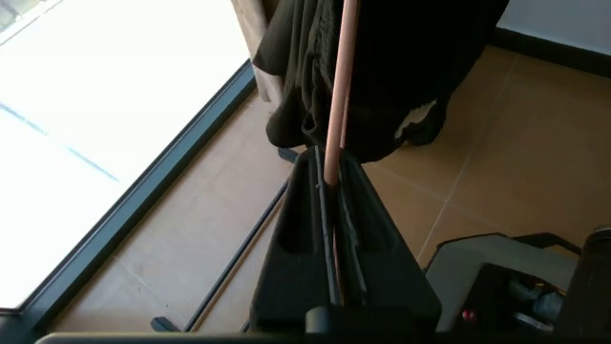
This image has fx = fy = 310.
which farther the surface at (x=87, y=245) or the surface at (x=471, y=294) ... The surface at (x=87, y=245).
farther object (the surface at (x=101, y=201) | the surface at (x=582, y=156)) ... The surface at (x=101, y=201).
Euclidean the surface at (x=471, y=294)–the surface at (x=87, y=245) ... 1.33m.
